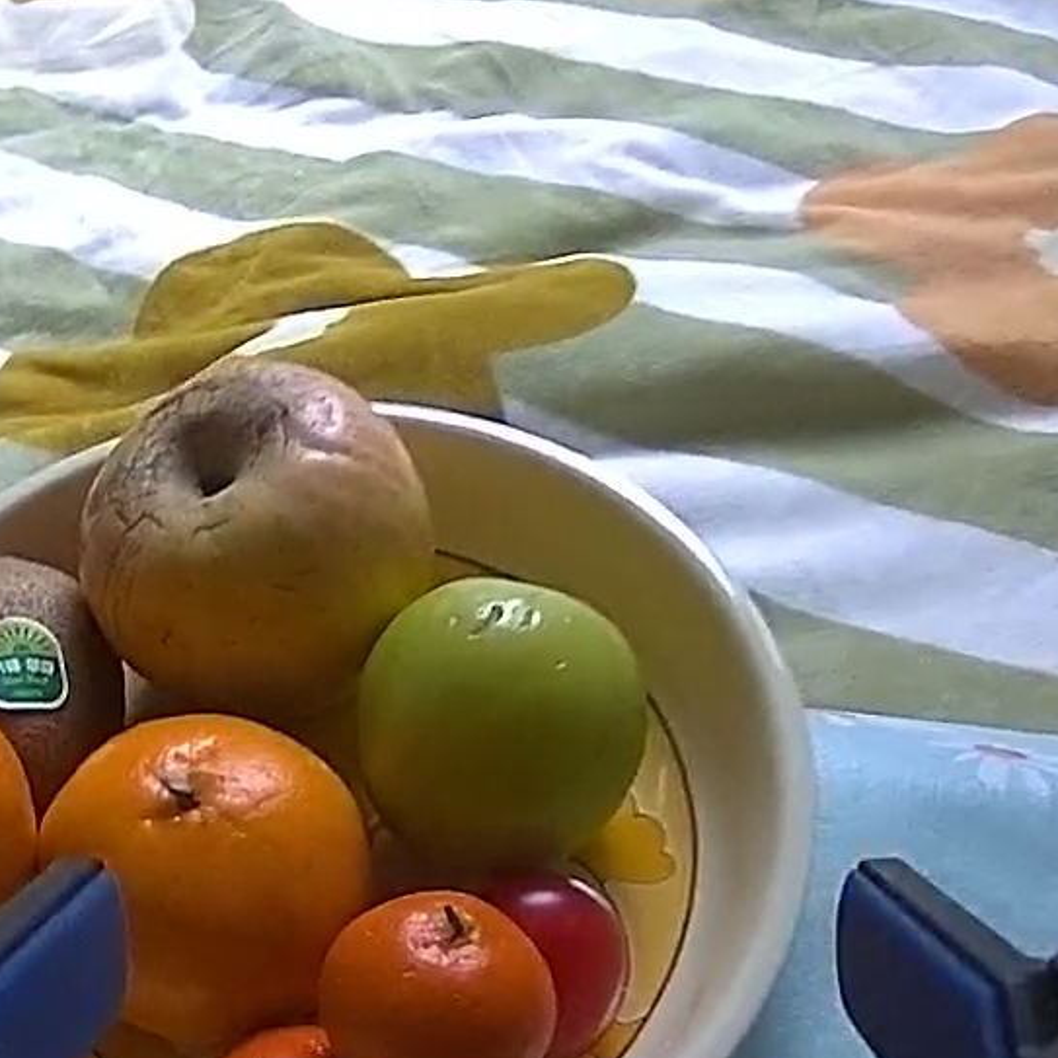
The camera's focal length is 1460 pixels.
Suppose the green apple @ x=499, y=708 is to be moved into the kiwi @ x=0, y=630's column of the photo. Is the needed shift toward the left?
Yes.
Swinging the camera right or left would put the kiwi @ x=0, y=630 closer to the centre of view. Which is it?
Left.
